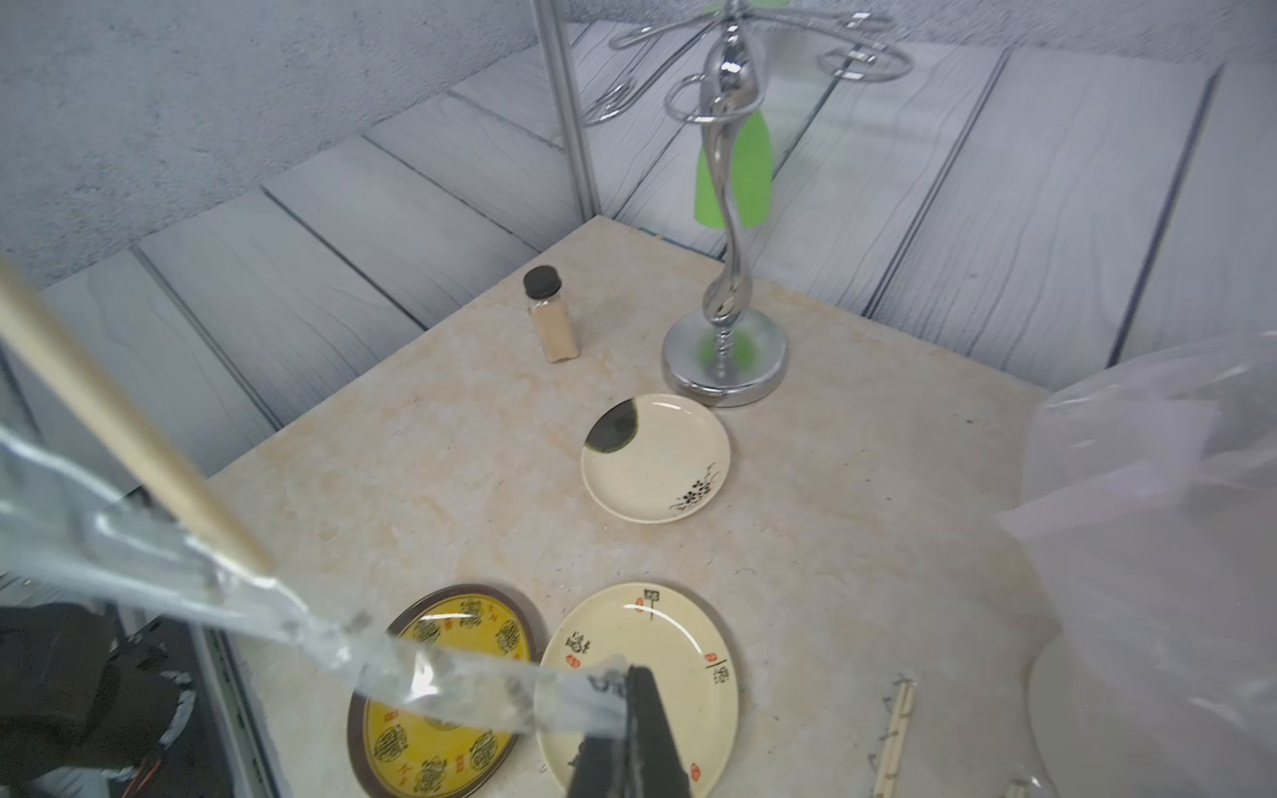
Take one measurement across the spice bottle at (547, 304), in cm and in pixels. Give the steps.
Physical size ≈ 11.0 cm
Edge pixels: (538, 266), (561, 361)
Size in pixels = √((561 − 538)² + (361 − 266)²) = 98 px
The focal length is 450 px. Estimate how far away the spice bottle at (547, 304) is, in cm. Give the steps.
Distance from the camera = focal length × physical size / size in pixels = 450 × 11.0 / 98 = 50.5 cm
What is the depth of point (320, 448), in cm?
53.6
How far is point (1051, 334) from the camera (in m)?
0.433
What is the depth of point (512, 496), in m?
0.462
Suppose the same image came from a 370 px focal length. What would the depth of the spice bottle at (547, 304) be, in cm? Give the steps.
Distance from the camera = focal length × physical size / size in pixels = 370 × 11.0 / 98 = 41.5 cm
